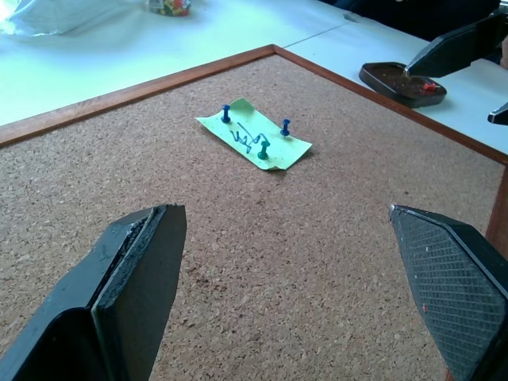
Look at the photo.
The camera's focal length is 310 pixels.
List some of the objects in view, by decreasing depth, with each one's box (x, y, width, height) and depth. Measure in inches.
red push pin: [423, 83, 14, 8]; 14.7 in
dark brown tray: [360, 62, 87, 46]; 14.4 in
green sticky note: [197, 98, 115, 72]; 9.8 in
cork board: [0, 56, 504, 325]; 6.4 in

